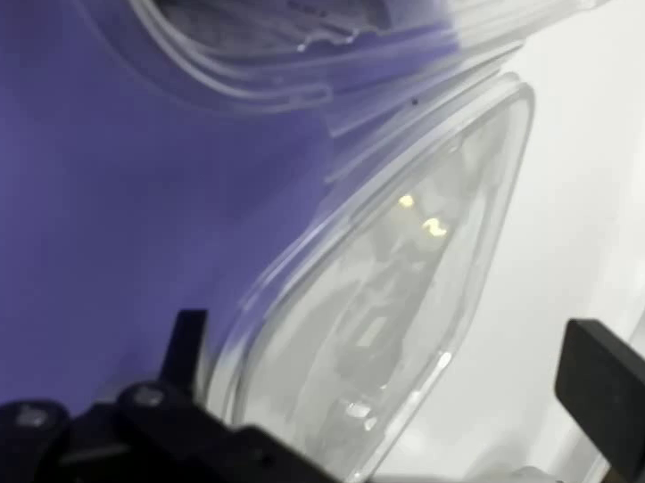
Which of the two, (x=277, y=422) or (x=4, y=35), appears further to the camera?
(x=277, y=422)

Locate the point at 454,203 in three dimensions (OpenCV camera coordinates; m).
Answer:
(0.053, -0.015, 0.275)

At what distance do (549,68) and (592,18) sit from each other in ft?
0.12

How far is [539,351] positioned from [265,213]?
240 mm

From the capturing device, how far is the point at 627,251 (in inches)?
17.03

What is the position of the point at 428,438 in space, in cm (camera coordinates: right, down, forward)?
(5.1, 9.6, 32.1)

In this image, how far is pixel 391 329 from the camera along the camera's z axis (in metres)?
0.27

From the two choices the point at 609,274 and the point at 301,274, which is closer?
the point at 301,274

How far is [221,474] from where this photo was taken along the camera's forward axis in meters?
0.09

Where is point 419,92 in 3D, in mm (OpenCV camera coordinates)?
(34, -52, 236)

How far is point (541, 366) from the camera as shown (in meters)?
0.39

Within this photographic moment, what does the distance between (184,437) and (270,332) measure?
0.12 metres

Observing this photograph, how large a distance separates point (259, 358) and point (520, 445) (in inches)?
9.87

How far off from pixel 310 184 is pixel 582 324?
92 mm

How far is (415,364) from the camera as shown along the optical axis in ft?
0.96

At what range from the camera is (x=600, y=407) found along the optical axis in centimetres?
14.6

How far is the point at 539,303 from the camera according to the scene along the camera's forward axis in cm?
36.3

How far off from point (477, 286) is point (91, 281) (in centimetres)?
19.5

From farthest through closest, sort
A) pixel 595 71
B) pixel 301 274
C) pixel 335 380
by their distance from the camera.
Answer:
pixel 595 71 → pixel 335 380 → pixel 301 274

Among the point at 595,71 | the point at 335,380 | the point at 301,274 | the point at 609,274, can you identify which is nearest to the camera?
the point at 301,274

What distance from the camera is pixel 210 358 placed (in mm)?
203

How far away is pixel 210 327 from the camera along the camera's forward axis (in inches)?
7.85

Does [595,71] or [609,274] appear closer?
[595,71]
